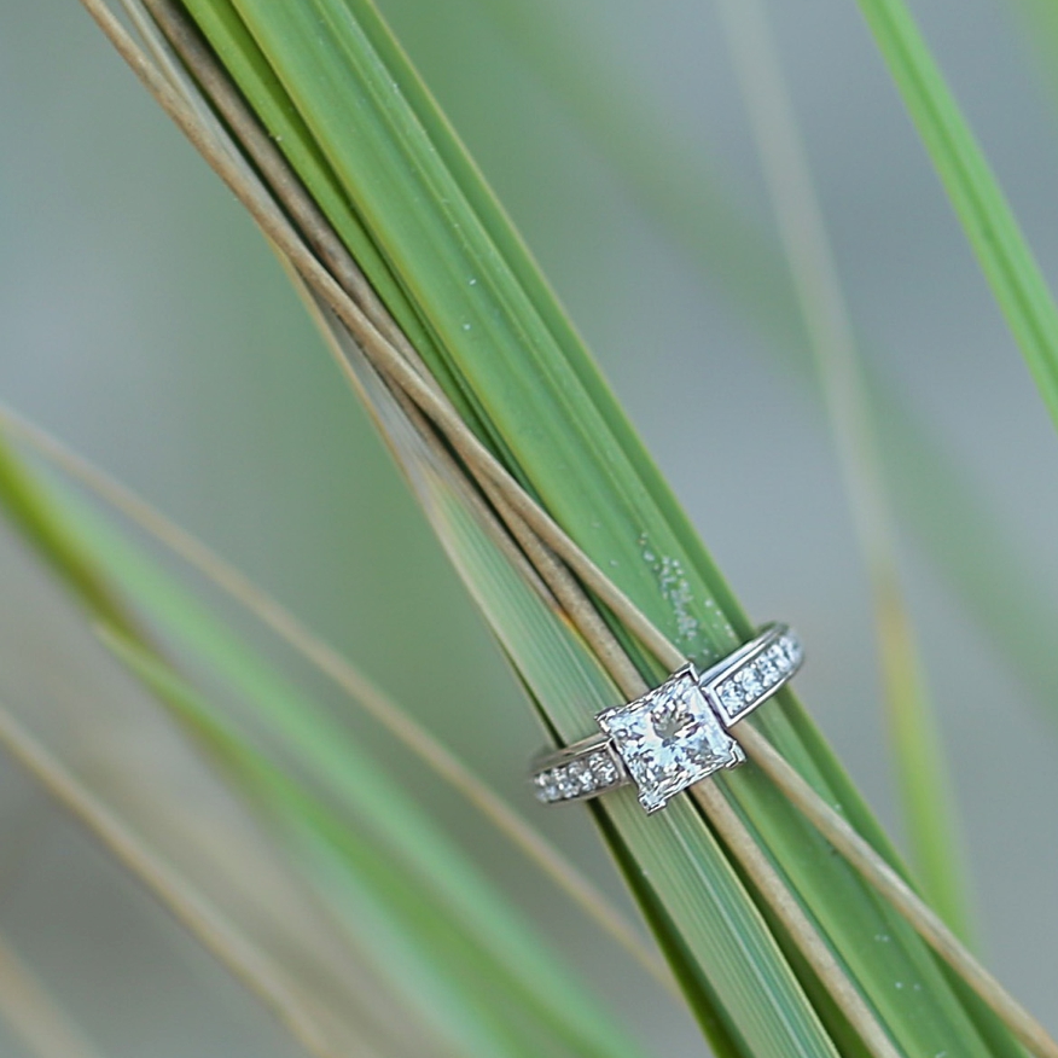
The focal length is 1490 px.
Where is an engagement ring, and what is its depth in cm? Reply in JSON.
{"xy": [672, 728], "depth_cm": 9.6}
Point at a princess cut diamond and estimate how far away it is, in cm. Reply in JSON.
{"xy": [669, 739], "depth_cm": 9.6}
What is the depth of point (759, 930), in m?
0.099
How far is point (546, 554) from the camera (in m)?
0.097
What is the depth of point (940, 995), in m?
0.105
